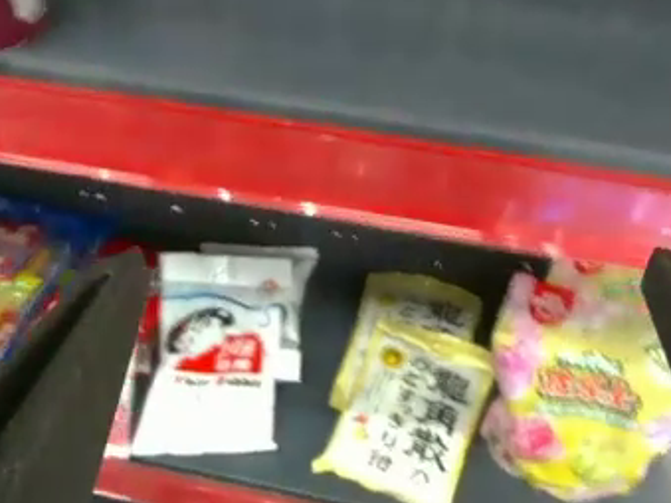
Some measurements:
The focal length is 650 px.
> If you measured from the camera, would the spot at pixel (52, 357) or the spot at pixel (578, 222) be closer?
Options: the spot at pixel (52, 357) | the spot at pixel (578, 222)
the spot at pixel (52, 357)
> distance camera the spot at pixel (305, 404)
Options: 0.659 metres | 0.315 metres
0.659 metres
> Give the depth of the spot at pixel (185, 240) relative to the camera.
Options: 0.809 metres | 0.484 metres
0.809 metres
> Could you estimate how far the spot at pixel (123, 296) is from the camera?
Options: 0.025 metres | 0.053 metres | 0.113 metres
0.113 metres
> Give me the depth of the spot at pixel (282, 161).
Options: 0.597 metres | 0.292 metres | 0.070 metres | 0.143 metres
0.292 metres
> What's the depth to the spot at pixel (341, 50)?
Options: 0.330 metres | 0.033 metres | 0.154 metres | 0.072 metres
0.330 metres
